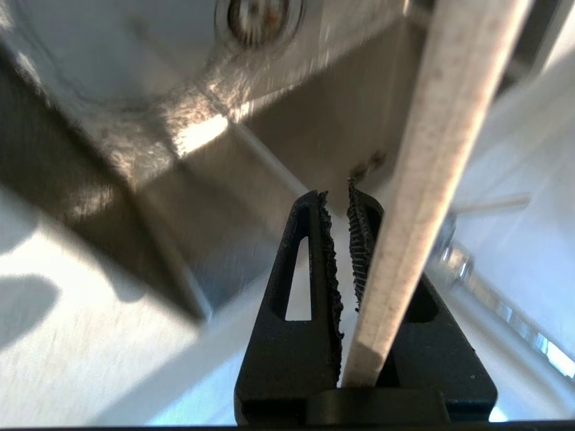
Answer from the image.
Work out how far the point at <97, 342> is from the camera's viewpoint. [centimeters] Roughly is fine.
Somewhere near 27 centimeters.
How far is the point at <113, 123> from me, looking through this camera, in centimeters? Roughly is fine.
Roughly 41 centimeters from the viewpoint.
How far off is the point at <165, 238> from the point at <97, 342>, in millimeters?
Straight line: 176 millimeters.
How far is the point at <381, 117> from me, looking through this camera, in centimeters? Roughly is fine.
Its depth is about 48 centimeters.
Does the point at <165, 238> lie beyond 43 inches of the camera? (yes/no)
no
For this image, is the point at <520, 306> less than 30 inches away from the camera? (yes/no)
yes
